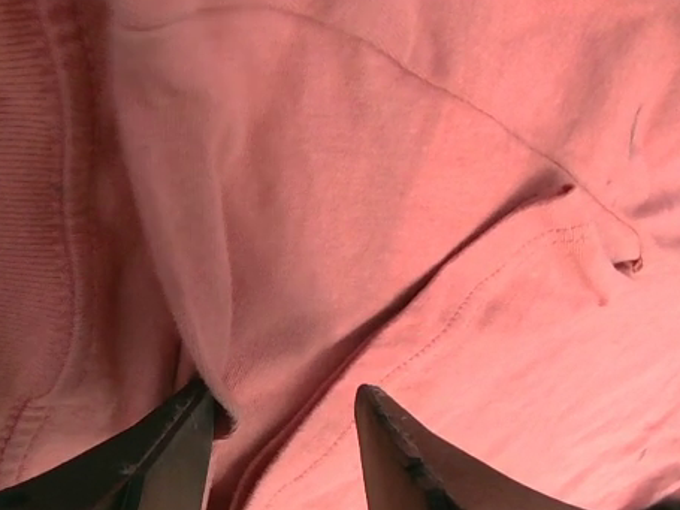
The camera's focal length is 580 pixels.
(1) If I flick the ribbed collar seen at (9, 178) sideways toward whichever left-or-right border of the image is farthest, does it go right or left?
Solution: right
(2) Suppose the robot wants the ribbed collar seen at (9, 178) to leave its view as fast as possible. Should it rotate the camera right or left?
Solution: right
